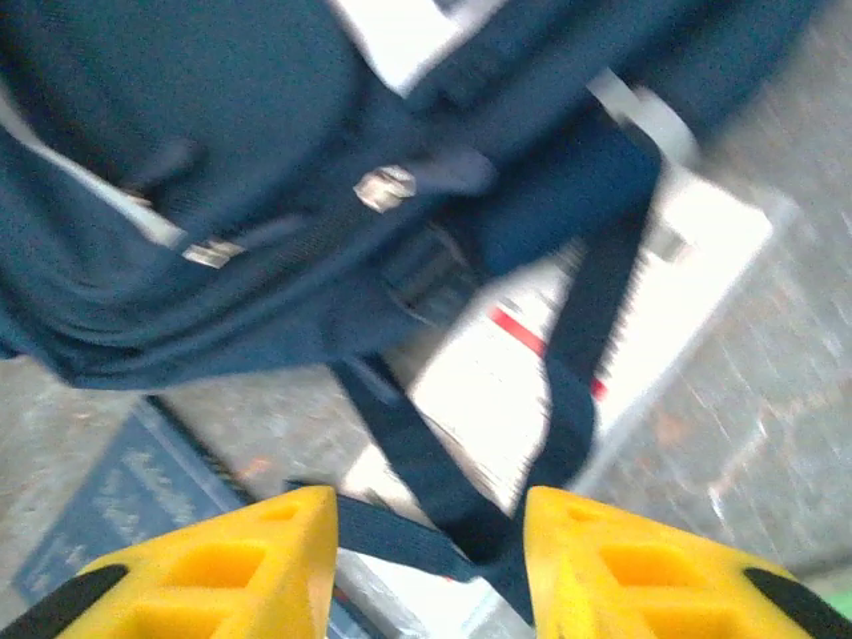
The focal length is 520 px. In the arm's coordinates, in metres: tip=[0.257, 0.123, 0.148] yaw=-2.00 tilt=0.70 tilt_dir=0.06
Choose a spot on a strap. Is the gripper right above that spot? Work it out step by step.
Strap: pixel (567, 388)
Going straight down, the gripper lands at: (545, 447)
Gap right in the image: about 0.010 m
Gap up in the image: about 0.023 m
Image right, in the arm's axes = (cos(yaw), sin(yaw)) = (cos(-2.00), sin(-2.00)) = (-0.416, -0.909)
Image up, in the arm's axes = (-sin(yaw), cos(yaw)) = (0.909, -0.416)
Move = gap right * image right + gap up * image up = 0.010 * (-0.416, -0.909) + 0.023 * (0.909, -0.416) = (0.017, -0.019) m
New position = tip + move = (0.257, 0.123) + (0.017, -0.019) = (0.274, 0.104) m
Length of the move = sqrt(0.017^2 + (-0.019)^2) = 0.025 m
Lined up (within 0.02 m)? 0.025 >= 0.02, so no
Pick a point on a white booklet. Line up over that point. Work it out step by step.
White booklet: pixel (531, 352)
Going straight down, the gripper lands at: (545, 447)
Gap right in the image: about -0.004 m
Gap up in the image: about 0.038 m
Image right, in the arm's axes = (cos(yaw), sin(yaw)) = (cos(-2.00), sin(-2.00)) = (-0.416, -0.909)
Image up, in the arm's axes = (-sin(yaw), cos(yaw)) = (0.909, -0.416)
Move = gap right * image right + gap up * image up = -0.004 * (-0.416, -0.909) + 0.038 * (0.909, -0.416) = (0.036, -0.012) m
New position = tip + move = (0.257, 0.123) + (0.036, -0.012) = (0.293, 0.111) m
Length of the move = sqrt(0.036^2 + (-0.012)^2) = 0.038 m
Lined up before the move (within 0.02 m)? 0.038 >= 0.02, so no
